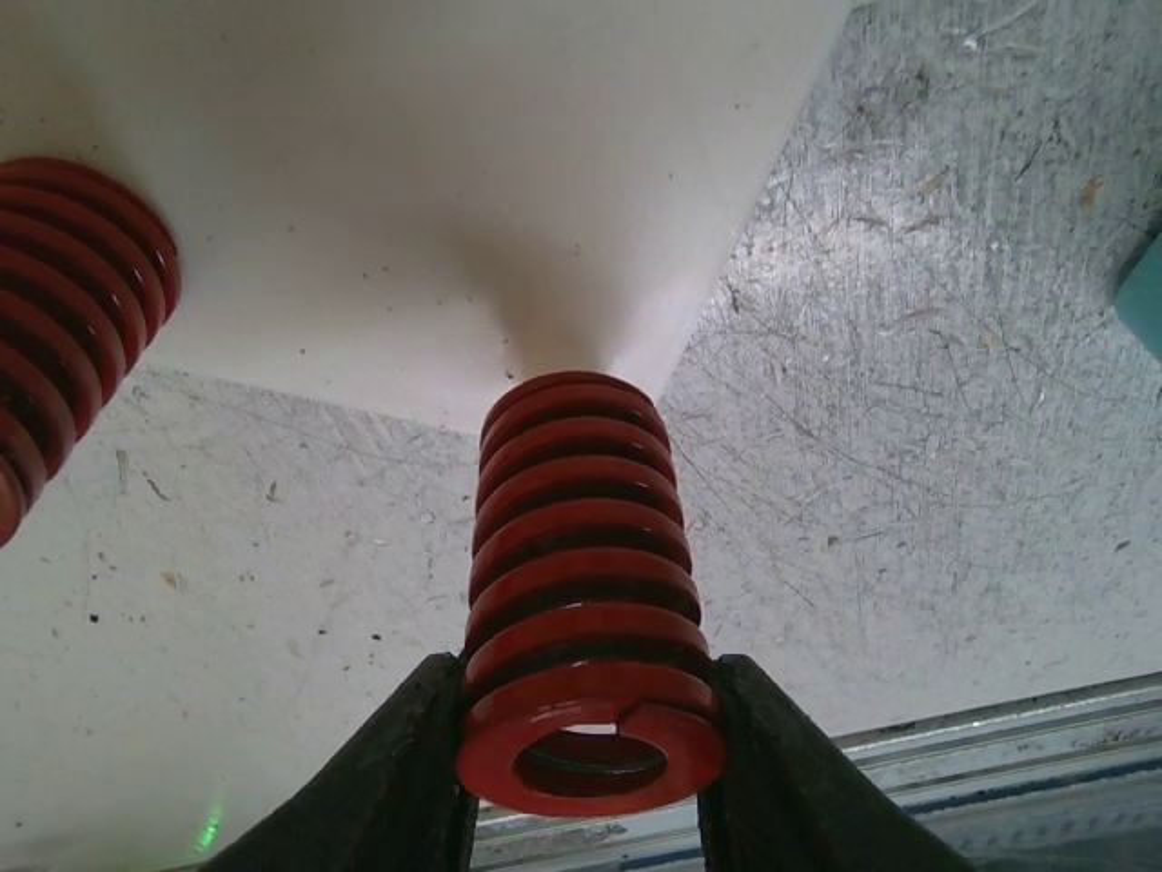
* **the red spring at <590, 716> max extent:** 60 mm
* **object width the red spring at <590, 716>:** 30 mm
* **camera range to the red spring at <590, 716>:** 76 mm
